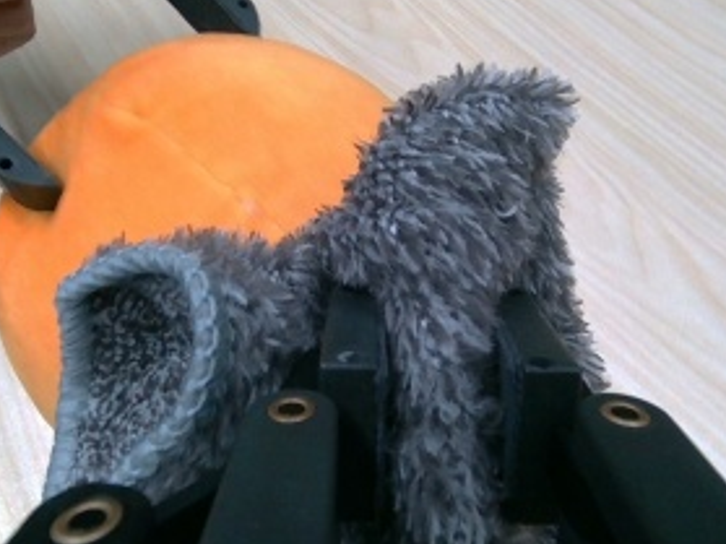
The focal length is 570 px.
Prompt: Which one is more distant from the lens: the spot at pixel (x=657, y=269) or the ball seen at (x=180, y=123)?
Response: The spot at pixel (x=657, y=269)

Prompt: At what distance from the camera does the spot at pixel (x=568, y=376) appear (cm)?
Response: 7.0 cm

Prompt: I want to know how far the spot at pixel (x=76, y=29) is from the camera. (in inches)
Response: 11.7 in

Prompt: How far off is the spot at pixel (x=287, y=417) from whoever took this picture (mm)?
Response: 68 mm

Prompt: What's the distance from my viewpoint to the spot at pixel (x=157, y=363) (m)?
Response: 0.094 m

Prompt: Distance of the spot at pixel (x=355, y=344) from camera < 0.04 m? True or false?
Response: False

